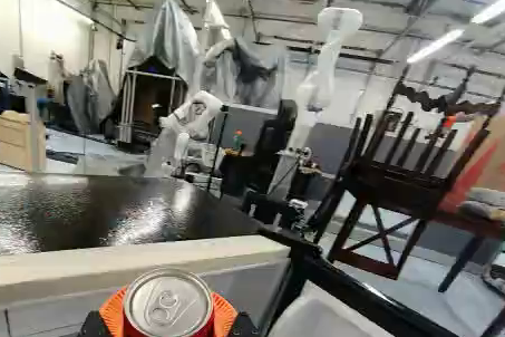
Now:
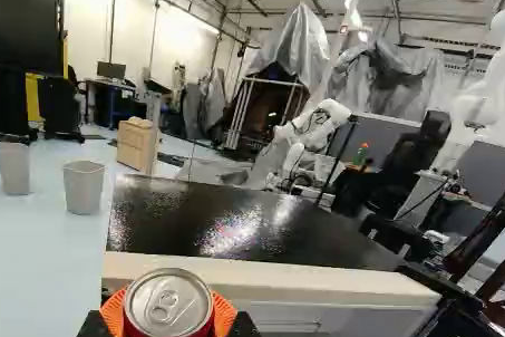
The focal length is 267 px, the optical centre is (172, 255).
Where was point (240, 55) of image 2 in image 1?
[119, 47]
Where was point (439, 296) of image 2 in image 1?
[289, 248]
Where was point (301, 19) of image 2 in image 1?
[170, 14]
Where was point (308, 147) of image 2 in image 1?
[193, 137]
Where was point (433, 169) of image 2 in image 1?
[289, 148]
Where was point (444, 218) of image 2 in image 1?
[304, 188]
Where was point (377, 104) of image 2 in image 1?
[243, 96]
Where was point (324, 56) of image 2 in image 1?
[196, 51]
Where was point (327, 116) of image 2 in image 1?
[204, 107]
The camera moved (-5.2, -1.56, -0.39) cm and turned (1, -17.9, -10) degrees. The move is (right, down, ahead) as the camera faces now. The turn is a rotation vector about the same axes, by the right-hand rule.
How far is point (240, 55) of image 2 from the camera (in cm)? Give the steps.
In image 1: (119, 47)
Lens distortion: small
Corrected for the turn = (119, 47) rotated by (-1, 17.9, 10) degrees = (239, 54)
Parallax in x = 239 - 240 = -1 px, too small to triangulate
Depth ≈ 739.6 cm
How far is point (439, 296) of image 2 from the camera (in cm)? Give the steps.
In image 1: (289, 248)
Lens distortion: too large to triangulate
Depth ≈ 34.1 cm
